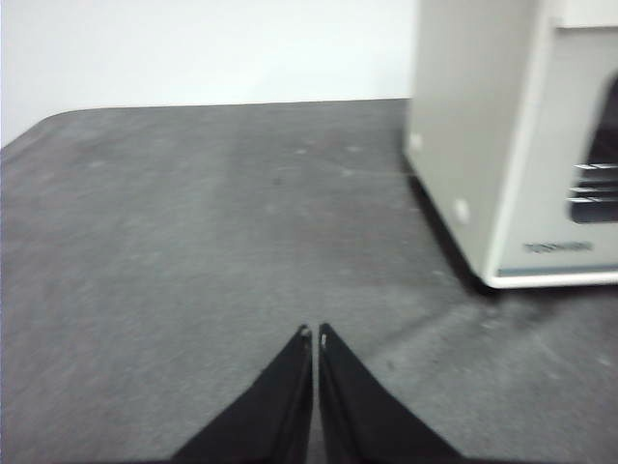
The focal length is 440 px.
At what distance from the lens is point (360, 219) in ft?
1.310

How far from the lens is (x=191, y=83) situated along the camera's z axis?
66.9 cm

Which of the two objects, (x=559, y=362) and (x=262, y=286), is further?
(x=262, y=286)

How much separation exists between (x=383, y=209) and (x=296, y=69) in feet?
1.146

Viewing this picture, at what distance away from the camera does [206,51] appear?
645 mm

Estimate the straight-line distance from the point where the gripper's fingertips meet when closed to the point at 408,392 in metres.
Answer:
0.145

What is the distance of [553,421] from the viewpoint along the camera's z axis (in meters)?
0.229

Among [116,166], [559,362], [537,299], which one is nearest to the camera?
[559,362]

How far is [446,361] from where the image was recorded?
264 mm

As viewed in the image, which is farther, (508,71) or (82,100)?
(82,100)

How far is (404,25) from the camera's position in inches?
25.14

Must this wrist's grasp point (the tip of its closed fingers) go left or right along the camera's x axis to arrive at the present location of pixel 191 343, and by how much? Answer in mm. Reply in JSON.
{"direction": "left", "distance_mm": 80}

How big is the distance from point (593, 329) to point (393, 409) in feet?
0.869

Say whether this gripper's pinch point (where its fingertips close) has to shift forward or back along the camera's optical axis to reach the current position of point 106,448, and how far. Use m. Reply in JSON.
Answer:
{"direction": "forward", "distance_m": 0.097}

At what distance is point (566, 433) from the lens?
22.3 cm

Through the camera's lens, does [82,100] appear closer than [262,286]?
No

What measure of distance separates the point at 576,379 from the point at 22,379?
31.9 centimetres

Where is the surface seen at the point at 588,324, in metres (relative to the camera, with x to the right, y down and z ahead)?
(0.177, 0.060, 0.287)

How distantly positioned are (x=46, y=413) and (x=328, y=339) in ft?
0.685

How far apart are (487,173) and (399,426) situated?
21.6 cm

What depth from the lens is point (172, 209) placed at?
419 millimetres

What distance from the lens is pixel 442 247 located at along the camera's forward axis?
14.20 inches

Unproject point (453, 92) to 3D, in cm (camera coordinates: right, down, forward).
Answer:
(9.5, -9.8, 30.6)

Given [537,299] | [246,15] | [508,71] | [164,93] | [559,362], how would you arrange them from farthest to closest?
[164,93]
[246,15]
[537,299]
[559,362]
[508,71]

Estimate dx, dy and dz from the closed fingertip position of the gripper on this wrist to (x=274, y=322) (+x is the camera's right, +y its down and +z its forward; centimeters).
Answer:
(-2.9, 3.0, 16.8)

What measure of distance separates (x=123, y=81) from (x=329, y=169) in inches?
15.16

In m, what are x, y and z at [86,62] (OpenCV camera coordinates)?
(-0.338, -0.250, 0.647)
